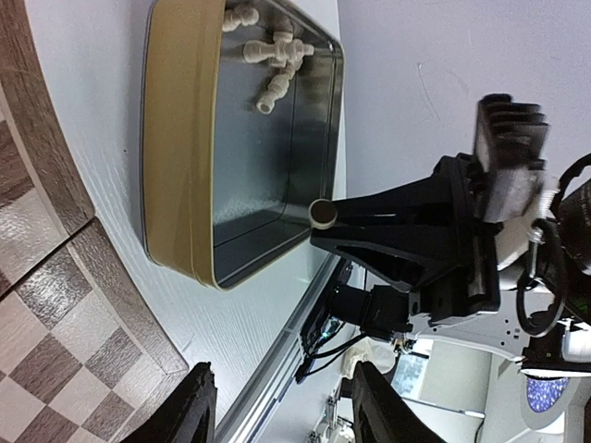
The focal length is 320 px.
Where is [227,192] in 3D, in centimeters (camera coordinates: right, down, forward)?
(-5.4, -2.3, 24.6)

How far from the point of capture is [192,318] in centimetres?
24.2

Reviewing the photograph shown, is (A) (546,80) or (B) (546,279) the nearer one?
(B) (546,279)

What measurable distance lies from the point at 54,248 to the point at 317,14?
1.193ft

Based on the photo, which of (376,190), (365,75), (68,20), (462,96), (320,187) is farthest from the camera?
(376,190)

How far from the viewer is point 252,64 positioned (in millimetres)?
237

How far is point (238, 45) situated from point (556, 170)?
1.681 feet

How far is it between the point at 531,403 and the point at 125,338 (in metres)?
3.763

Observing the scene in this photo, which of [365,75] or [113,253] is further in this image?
[365,75]

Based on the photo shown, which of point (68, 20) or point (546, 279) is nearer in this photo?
point (68, 20)

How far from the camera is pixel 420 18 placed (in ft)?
1.188

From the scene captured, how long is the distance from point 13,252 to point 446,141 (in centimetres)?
53.5

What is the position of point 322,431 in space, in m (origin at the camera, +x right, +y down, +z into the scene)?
(0.083, 0.617, 0.784)

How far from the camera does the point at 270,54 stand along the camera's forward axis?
216 mm

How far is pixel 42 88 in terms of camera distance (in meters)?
0.086

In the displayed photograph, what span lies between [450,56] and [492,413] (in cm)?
503.3

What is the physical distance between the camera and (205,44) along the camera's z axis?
0.129 metres

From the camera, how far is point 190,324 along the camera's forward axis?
0.240 metres

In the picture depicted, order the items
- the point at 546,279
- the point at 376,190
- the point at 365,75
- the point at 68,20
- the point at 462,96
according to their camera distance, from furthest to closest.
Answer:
the point at 376,190, the point at 365,75, the point at 462,96, the point at 546,279, the point at 68,20

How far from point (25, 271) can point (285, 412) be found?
1.656ft

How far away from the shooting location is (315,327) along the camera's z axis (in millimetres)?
475

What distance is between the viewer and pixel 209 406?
0.275 feet

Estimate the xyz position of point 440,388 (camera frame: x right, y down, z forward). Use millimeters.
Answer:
(2316, 2657, 4166)
